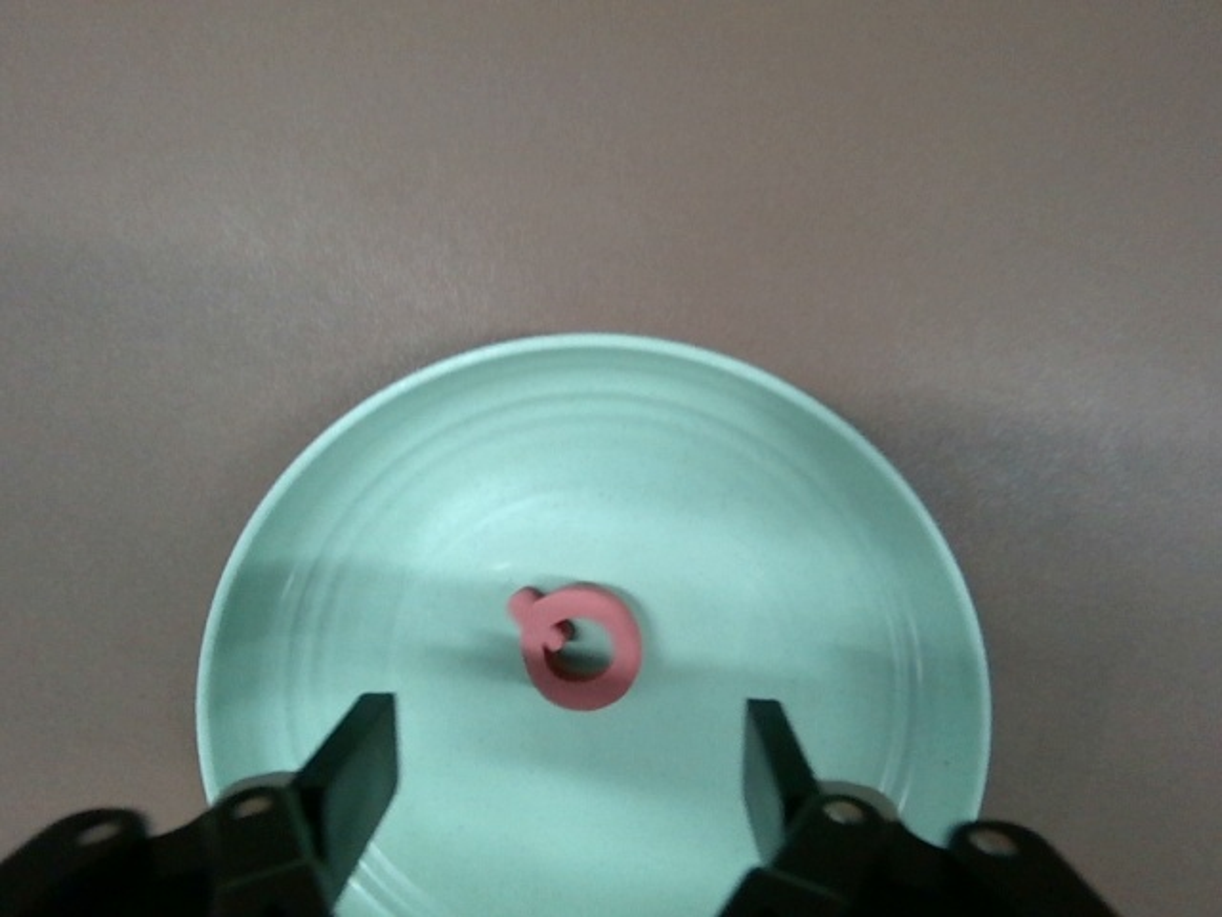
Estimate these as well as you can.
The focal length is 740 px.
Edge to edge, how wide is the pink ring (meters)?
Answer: 0.032
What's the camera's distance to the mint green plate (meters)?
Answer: 0.199
